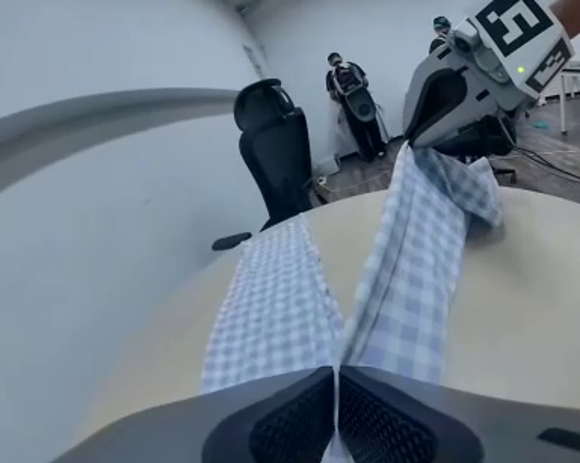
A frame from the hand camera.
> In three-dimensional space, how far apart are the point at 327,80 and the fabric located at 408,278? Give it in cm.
~373.3 cm
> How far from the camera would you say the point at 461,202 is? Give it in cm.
~22.8 cm
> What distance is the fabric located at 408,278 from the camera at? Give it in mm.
~173 mm
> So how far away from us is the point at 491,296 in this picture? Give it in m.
~0.158 m
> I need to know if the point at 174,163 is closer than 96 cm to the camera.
No
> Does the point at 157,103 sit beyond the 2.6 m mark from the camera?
No
